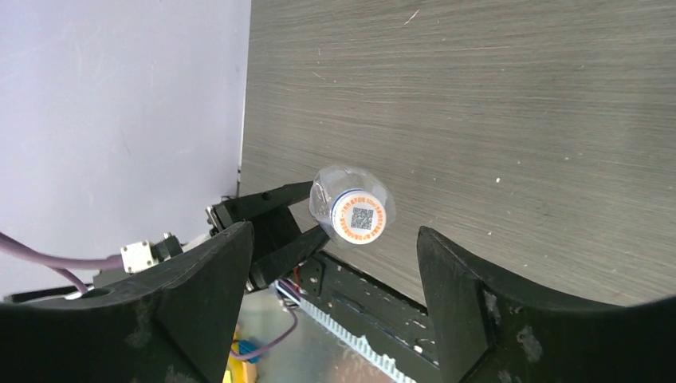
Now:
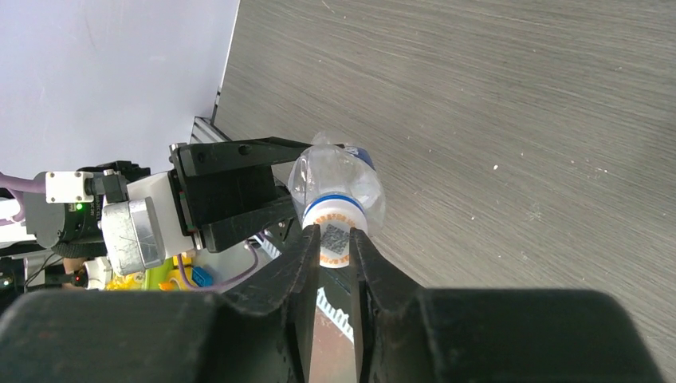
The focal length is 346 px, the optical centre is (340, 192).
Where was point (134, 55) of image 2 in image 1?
[162, 153]
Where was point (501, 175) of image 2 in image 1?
[505, 186]
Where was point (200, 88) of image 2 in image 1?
[223, 170]
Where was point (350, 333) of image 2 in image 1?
[400, 378]
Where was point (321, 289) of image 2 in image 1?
[363, 337]
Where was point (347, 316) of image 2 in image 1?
[393, 360]
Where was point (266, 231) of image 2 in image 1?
[301, 290]
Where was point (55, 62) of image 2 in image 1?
[99, 173]
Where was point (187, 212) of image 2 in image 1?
hidden
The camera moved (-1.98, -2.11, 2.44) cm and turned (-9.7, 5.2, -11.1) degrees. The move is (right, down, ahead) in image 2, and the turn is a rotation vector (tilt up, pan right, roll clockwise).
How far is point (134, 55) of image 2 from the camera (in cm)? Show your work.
Same point in image 1: (162, 153)
Lens distortion: small
With the camera's turn undone = (162, 153) rotated by (9.7, -5.2, 11.1) degrees = (129, 48)
Shift in y = 48 - 55 = -7 px, too small to triangulate
Estimated depth ≈ 66.7 cm
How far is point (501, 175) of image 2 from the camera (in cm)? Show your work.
Same point in image 1: (505, 186)
Lens distortion: small
With the camera's turn undone = (505, 186) rotated by (9.7, -5.2, 11.1) degrees = (473, 157)
Shift in x = 473 - 501 = -28 px
Pixels from centre = 473 - 340 = 133 px
Depth = (focal length · move right - pixels from centre · move ahead) / shift = (346 · (-1.98) - 133 · 2.44) / (-28) = (-685.08 - 324.52) / (-28) = -1009.6 / (-28) = 36.1 cm
